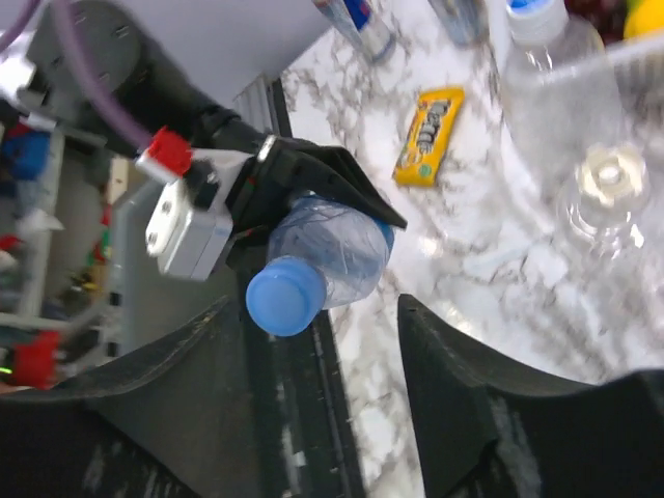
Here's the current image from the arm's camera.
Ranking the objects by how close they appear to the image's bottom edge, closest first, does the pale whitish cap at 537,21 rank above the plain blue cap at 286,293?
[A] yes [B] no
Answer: [B]
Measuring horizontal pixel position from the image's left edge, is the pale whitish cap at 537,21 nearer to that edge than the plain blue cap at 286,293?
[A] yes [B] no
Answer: [B]
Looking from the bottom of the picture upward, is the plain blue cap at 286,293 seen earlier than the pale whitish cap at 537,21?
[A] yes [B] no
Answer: [A]
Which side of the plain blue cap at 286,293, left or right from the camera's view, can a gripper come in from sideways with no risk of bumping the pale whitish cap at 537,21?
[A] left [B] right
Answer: [A]
